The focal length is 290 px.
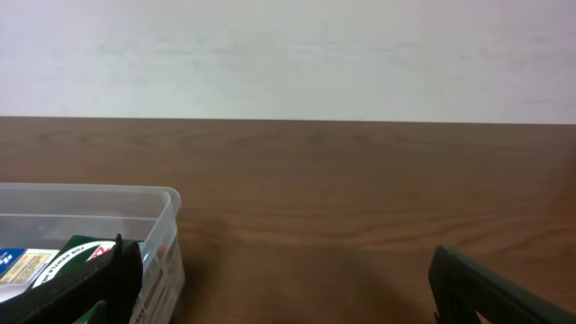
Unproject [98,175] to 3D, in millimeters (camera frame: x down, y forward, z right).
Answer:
(23, 440, -284)

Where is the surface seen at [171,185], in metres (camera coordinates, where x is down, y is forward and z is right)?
(0.036, 0.416, -0.162)

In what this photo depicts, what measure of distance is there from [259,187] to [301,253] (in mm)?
130

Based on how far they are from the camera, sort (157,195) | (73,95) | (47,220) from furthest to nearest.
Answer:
(73,95) > (47,220) > (157,195)

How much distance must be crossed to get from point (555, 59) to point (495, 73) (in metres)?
0.098

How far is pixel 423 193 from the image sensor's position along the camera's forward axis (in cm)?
39.6

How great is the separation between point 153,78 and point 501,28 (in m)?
0.651

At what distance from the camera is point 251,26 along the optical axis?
0.527 m

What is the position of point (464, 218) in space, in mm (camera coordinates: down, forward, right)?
(70, 353, 219)

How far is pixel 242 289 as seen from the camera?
0.275 m

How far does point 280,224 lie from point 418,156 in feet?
0.898

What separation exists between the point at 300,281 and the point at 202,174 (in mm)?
234

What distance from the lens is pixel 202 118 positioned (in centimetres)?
62.4

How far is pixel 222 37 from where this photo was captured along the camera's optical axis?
53.9cm

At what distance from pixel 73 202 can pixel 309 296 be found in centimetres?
22.8

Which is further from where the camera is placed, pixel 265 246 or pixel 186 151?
pixel 186 151

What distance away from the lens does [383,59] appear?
21.29 inches

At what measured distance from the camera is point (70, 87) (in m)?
0.610

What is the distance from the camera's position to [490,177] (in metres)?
0.425

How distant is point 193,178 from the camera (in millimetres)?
431

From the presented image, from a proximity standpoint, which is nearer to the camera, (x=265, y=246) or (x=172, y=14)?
(x=265, y=246)

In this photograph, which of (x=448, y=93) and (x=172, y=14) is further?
(x=448, y=93)

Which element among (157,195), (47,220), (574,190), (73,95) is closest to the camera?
(157,195)
